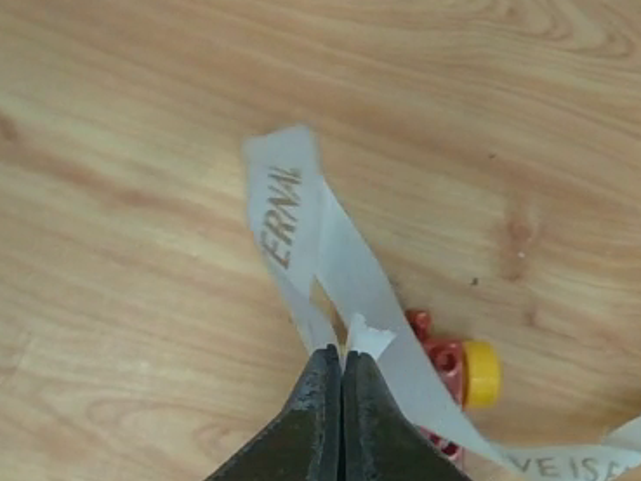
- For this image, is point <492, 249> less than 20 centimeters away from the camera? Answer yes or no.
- no
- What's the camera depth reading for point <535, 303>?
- Roughly 31.6 centimeters from the viewpoint.
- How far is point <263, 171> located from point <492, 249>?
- About 10.1 centimeters.
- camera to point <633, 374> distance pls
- 31.9 centimeters, roughly.
